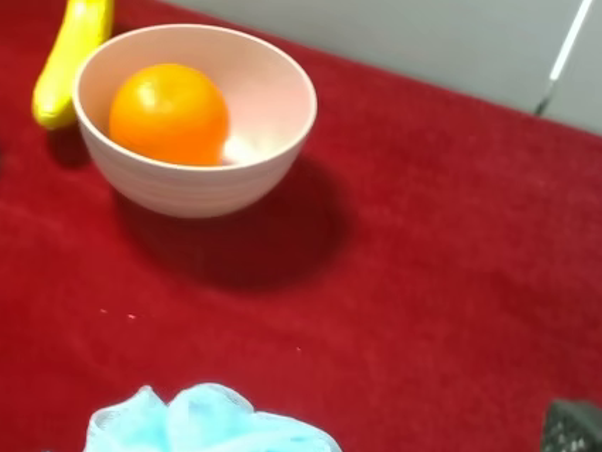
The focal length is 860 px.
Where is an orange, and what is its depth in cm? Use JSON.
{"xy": [169, 112], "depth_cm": 51.3}
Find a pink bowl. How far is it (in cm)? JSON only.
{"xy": [269, 122], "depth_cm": 59.9}
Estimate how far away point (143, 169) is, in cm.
48.9
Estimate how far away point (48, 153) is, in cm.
58.6
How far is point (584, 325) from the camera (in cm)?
50.9
